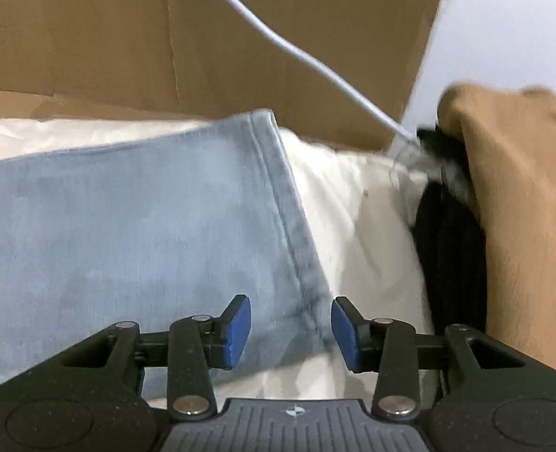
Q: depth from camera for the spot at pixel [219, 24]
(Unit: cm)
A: 28.7
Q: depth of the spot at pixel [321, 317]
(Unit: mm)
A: 202
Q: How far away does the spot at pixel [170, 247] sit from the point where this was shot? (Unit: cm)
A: 23.2
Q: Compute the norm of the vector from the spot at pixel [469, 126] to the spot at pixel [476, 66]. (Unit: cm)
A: 16.6
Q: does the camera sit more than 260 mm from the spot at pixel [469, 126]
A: No.
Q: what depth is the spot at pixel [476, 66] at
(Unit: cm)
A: 26.6
